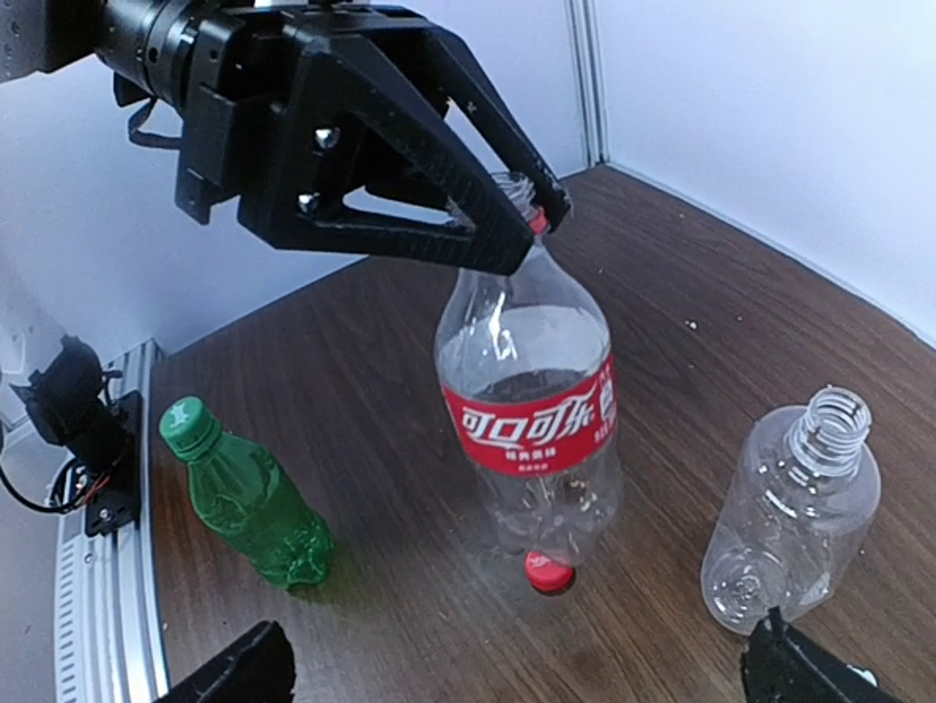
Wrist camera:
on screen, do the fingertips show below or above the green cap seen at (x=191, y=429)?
The fingertips appear below the green cap seen at (x=191, y=429) in the photo.
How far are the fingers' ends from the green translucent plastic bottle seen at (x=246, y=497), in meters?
The fingertips are 0.237 m from the green translucent plastic bottle seen at (x=246, y=497).
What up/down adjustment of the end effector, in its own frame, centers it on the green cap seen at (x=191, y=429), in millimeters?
For the arm to point straight at the green cap seen at (x=191, y=429), its up/down shift in the gripper's own frame is 36 mm down.
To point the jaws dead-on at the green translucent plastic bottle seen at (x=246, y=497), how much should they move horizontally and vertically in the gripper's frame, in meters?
The in-plane displacement from the gripper axis to the green translucent plastic bottle seen at (x=246, y=497) amounts to 0.153 m left and 0.086 m down.
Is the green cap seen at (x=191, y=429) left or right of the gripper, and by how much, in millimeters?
For the green cap seen at (x=191, y=429): 168 mm left.
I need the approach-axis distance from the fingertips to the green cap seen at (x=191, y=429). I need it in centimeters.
14.8 cm ahead.
